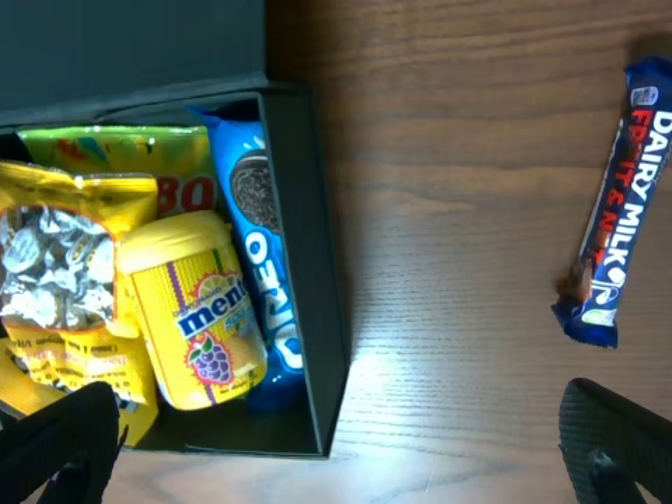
How far back from the lens is the surface at 25,62 (centimetres)? Just the number.
19.6
Identify the one closer to the camera: the surface at 3,81 or the surface at 338,156.
surface at 3,81
What's the depth to the surface at 658,28 (centimetres)? Just the number.
21.1
Estimate how far from the lens the surface at 282,156 is. I need it in centimetres. Just the number.
19.2
Tell me the distance from the viewpoint to the surface at 640,60. I need it in centimetres. Just the number.
21.6
